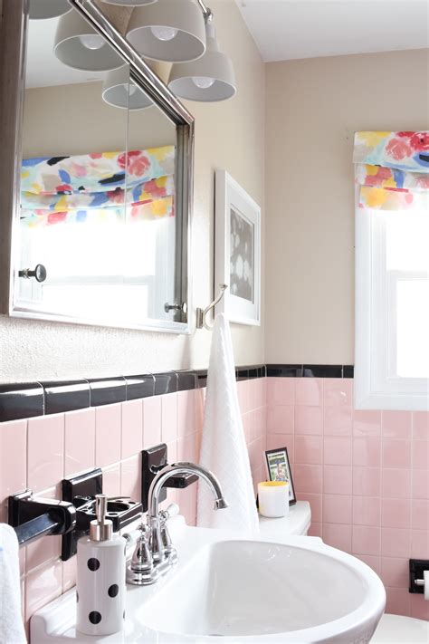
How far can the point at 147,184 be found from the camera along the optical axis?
1500 mm

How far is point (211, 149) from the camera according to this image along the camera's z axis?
2037mm

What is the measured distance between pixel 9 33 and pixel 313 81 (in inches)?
80.9

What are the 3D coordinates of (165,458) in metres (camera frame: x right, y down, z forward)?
(-0.11, 0.31, 1.54)

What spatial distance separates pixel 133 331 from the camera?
1.43 meters

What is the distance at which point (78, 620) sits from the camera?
0.97m

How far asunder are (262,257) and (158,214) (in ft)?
4.08

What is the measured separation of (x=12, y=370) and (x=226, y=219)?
1236 millimetres

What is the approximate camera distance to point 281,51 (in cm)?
276

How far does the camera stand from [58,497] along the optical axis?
1072 millimetres

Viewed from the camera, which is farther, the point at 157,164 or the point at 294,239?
the point at 294,239

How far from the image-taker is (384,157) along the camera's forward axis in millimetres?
2682

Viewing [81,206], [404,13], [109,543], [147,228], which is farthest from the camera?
[404,13]

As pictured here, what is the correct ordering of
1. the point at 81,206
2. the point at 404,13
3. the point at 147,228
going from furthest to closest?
1. the point at 404,13
2. the point at 147,228
3. the point at 81,206

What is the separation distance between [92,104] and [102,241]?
0.25m

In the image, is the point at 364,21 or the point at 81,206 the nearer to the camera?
the point at 81,206

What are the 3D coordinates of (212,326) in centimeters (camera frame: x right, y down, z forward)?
(-1, 1, 202)

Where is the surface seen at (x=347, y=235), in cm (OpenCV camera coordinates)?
(54, -35, 276)

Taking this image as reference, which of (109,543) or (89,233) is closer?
(109,543)

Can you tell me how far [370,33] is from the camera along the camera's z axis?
2.61 m

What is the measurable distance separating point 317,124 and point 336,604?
206 cm

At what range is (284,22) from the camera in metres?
2.52

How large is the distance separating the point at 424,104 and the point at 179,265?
1554mm
